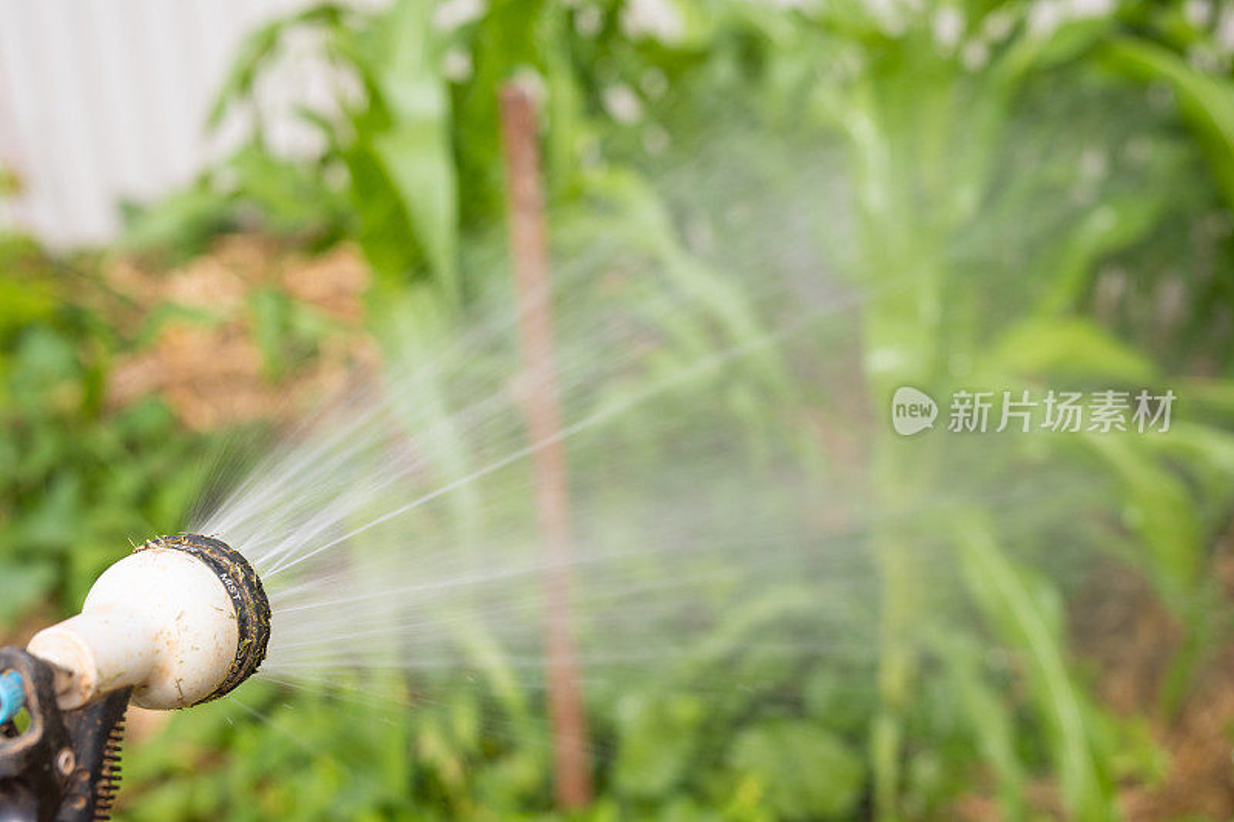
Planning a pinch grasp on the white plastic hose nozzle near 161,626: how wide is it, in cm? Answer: It's about 5.7 centimetres across.
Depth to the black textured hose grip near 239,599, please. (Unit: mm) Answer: 569 millimetres or so.
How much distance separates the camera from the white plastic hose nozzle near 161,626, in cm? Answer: I'd estimate 55.5 centimetres.
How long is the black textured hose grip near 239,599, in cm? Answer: I'd guess 5.4 centimetres.
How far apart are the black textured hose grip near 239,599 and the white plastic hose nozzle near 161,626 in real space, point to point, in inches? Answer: Best guess: 1.1 inches.
